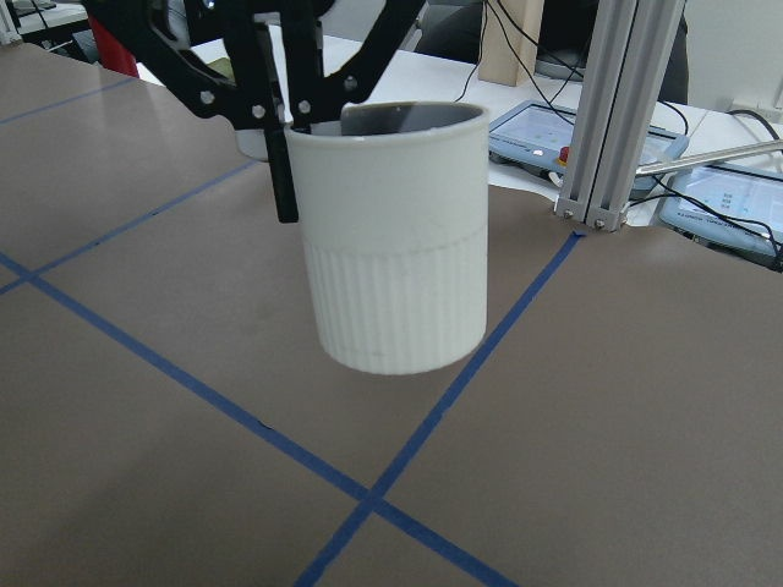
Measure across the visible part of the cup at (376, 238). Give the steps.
Actual size: about 8.1 cm
Edge pixels: (302, 238), (486, 238)
Apparent size = 486 - 302 = 184 px
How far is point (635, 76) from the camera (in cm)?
48.4
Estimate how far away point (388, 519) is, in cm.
33.8
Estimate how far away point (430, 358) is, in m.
0.26
